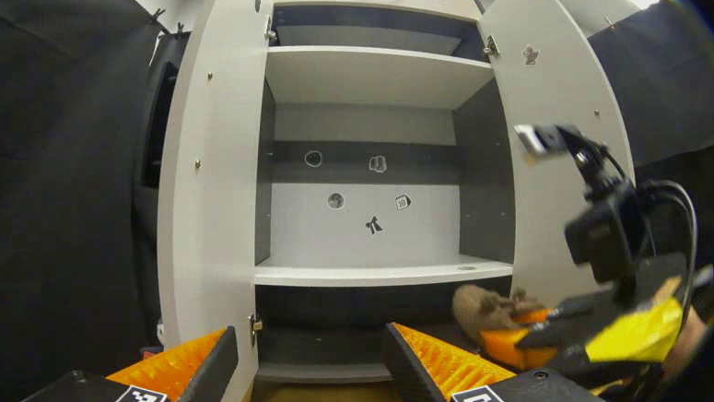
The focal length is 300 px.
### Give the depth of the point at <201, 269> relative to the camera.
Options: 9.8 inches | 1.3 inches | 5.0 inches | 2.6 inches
9.8 inches

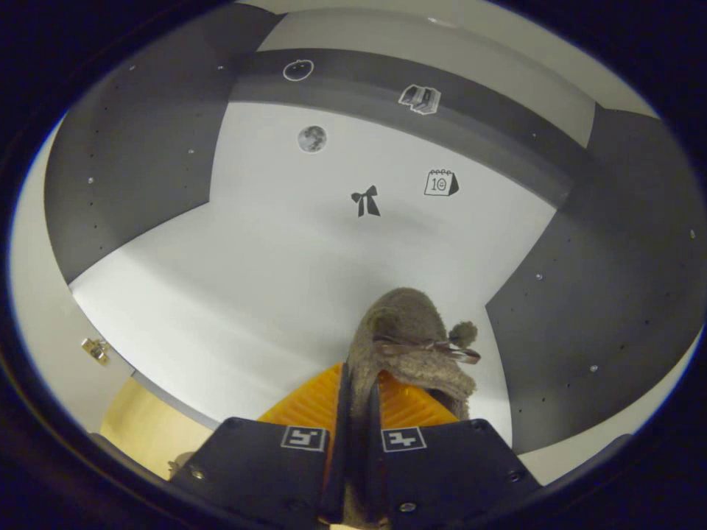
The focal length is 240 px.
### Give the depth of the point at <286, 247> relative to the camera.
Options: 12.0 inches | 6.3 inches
12.0 inches

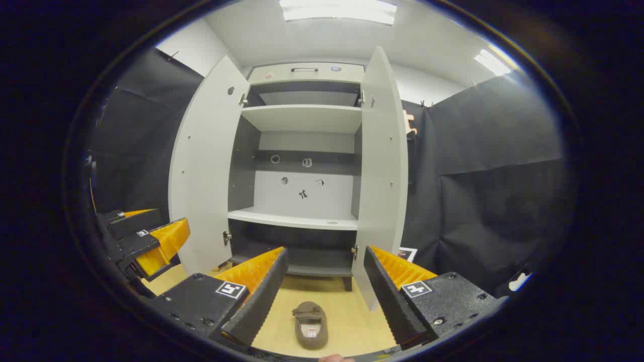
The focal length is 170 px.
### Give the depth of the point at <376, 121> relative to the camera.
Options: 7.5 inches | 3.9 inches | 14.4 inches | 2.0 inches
14.4 inches

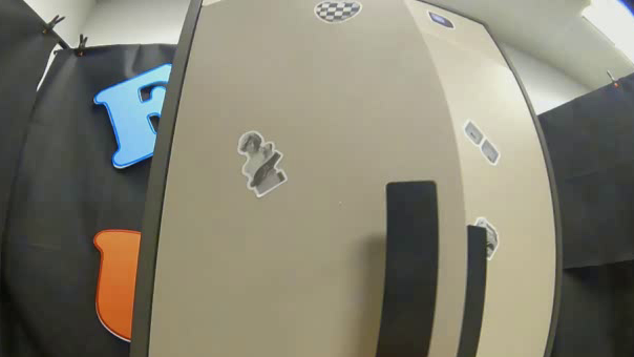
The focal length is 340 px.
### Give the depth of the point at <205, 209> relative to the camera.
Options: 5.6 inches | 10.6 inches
10.6 inches

